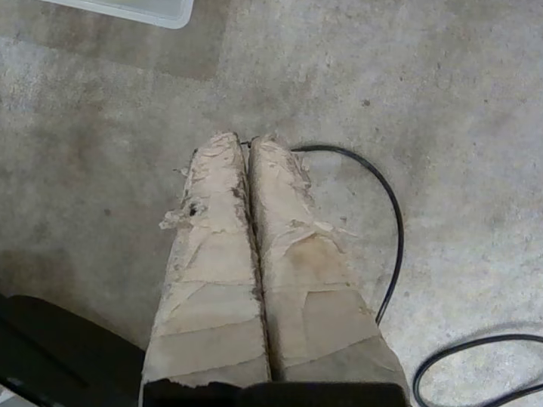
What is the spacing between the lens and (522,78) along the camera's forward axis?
51.0cm

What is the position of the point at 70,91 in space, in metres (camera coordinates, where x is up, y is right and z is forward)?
(0.116, -0.209, 0.476)

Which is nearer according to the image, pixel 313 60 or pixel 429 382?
pixel 313 60

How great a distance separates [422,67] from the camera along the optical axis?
497mm

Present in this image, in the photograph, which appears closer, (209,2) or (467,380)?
(209,2)

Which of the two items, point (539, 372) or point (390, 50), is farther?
point (539, 372)

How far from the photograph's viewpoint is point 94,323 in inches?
20.62

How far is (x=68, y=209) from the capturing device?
50.6cm

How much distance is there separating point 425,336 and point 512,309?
0.096 meters

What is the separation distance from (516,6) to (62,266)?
53.5 centimetres

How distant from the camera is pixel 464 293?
56.3 centimetres

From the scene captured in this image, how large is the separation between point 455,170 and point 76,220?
40.2 centimetres

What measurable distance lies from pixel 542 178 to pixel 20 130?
54.6cm

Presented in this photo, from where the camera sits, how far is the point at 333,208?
1.726 feet

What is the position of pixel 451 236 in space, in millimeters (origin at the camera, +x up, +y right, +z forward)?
(-34, 185, 544)

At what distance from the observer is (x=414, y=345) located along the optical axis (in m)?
0.575

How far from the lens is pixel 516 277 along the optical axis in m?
0.564

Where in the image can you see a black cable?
(391, 194)
